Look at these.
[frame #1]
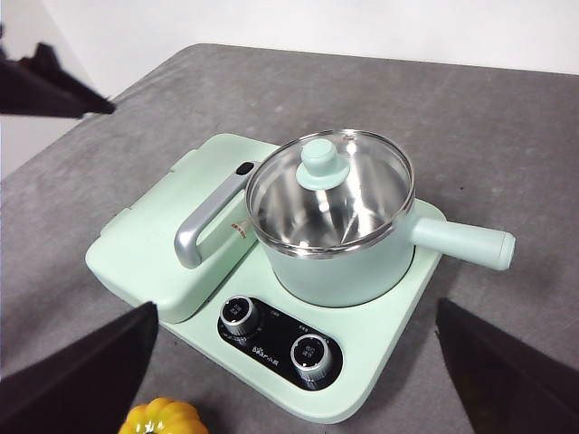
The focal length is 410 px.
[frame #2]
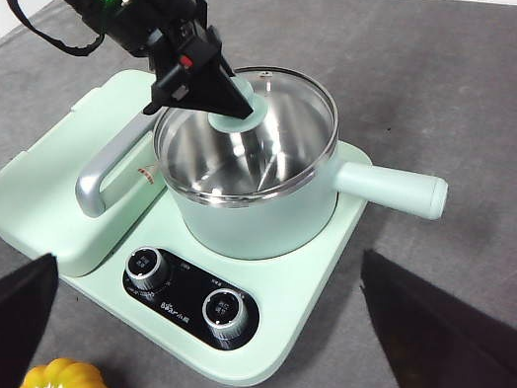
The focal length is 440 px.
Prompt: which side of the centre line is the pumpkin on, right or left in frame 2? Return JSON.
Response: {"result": "left"}

